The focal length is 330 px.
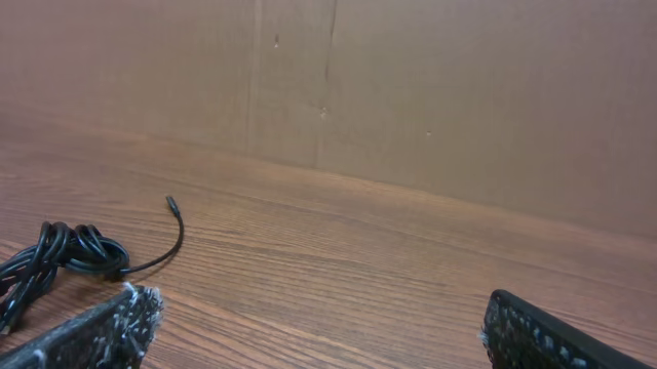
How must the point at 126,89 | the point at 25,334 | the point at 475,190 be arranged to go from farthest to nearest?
1. the point at 126,89
2. the point at 475,190
3. the point at 25,334

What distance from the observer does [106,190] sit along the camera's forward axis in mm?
495

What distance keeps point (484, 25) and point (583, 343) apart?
21.64 inches

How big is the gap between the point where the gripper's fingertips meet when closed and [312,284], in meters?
0.281

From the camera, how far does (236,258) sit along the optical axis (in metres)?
0.390

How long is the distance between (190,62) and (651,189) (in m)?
0.826

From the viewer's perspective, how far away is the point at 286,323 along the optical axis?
314mm

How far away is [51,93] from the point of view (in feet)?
2.479

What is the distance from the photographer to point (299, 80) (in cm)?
60.4

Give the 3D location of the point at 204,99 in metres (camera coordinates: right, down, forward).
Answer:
(-0.242, -0.166, 0.665)

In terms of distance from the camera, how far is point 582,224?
567 mm

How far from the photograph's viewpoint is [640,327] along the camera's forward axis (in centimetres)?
36.0

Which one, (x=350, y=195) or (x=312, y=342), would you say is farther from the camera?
(x=350, y=195)

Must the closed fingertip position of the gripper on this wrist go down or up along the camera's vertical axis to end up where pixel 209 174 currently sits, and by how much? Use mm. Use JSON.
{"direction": "up", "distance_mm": 49}

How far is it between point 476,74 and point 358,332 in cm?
43.5

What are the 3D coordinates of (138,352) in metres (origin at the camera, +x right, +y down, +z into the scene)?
(-0.047, 0.042, 0.082)

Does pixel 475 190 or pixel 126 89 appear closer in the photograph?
pixel 475 190

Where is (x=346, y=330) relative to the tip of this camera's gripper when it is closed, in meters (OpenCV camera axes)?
(0.020, 0.105, 0.219)

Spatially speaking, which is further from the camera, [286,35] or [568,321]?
[286,35]

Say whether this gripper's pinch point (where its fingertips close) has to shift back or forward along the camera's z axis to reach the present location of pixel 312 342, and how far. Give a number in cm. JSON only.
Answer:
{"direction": "forward", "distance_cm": 20.2}

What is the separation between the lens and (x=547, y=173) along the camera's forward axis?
0.555 m

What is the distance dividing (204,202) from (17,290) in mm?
236

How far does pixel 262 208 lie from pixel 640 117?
1.907ft

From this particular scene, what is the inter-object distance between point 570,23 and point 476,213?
0.310 m

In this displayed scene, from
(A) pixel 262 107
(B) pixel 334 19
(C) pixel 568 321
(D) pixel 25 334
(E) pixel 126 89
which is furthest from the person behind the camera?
(E) pixel 126 89

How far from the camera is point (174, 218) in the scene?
448 mm

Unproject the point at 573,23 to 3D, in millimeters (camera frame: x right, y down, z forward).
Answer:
(355, -230, 473)
